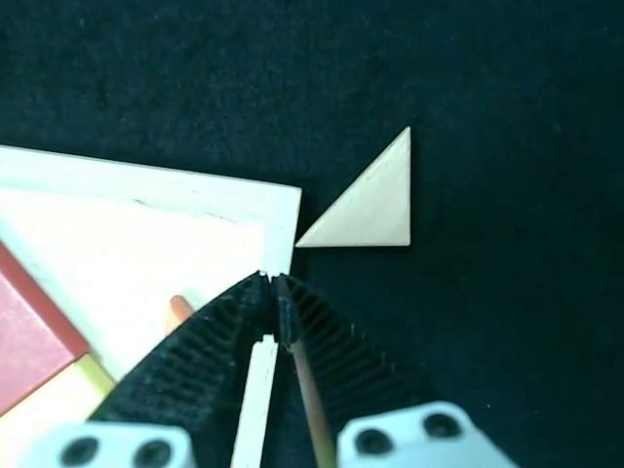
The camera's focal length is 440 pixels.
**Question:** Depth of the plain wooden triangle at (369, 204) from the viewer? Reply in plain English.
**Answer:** Depth: 13.7 centimeters.

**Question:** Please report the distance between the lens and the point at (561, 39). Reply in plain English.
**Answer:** Estimated at 13.2 centimeters.

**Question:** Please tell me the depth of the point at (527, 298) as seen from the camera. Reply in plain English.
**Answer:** Close to 14.3 centimeters.

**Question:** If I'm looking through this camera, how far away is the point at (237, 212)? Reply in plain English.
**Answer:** The depth is 13.9 centimeters.

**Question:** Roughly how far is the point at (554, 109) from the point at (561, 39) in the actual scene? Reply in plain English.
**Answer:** I'd say 2.1 centimeters.

